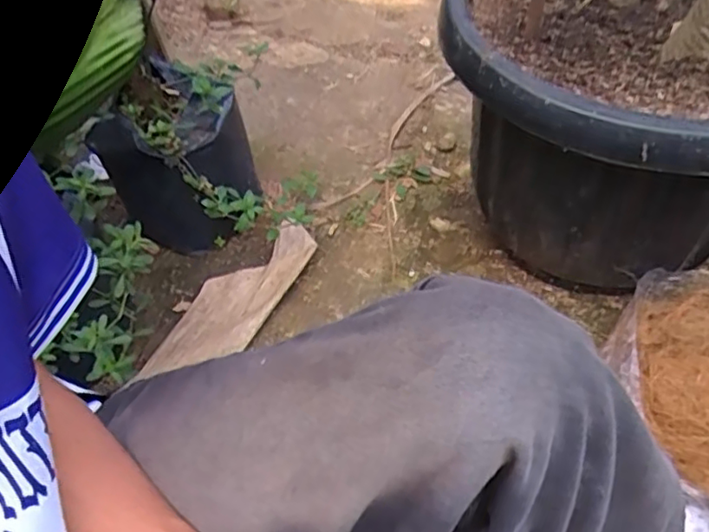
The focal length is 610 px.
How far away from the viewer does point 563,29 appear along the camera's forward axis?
0.720m

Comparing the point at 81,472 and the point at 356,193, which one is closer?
the point at 81,472

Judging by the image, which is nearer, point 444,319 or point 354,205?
point 444,319

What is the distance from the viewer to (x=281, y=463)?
1.032ft

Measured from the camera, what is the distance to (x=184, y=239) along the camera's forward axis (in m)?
0.971

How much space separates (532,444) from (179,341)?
68.9 centimetres

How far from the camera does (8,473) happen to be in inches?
12.37

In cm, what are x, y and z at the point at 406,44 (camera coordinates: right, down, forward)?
(12.1, -51.1, 141.3)

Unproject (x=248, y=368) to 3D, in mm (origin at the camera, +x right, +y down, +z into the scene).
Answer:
(-59, 57, 338)

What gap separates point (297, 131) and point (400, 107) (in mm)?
217

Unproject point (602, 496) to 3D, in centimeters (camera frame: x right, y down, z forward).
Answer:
(15.1, 14.0, 37.2)

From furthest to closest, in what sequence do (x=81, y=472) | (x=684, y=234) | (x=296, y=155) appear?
(x=296, y=155) > (x=684, y=234) > (x=81, y=472)

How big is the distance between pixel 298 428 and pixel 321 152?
0.882 m

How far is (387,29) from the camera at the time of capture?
4.772 feet

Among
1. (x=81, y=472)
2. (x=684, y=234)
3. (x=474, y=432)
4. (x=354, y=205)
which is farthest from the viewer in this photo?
(x=354, y=205)

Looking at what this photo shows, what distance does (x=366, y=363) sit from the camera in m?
0.281

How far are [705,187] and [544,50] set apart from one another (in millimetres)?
239

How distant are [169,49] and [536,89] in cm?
106.5

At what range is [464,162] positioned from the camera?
1077mm

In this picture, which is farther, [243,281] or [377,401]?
[243,281]

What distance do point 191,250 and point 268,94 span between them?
1.461 feet

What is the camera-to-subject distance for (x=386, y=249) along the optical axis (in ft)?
3.126

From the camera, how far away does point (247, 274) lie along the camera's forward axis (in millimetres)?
931
